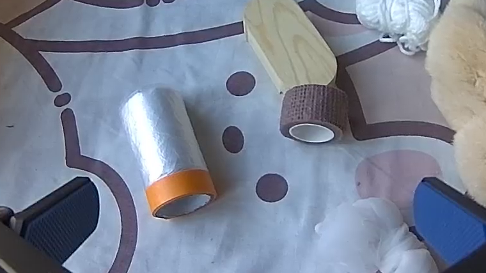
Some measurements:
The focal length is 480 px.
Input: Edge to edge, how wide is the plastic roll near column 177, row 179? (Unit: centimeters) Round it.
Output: 4
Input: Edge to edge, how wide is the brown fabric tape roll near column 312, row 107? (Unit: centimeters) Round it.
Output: 4
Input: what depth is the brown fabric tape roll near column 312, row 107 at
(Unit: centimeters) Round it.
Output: 29
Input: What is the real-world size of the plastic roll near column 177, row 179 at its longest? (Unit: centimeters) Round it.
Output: 9
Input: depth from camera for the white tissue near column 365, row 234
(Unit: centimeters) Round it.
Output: 26
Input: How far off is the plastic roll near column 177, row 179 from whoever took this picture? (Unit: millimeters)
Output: 278
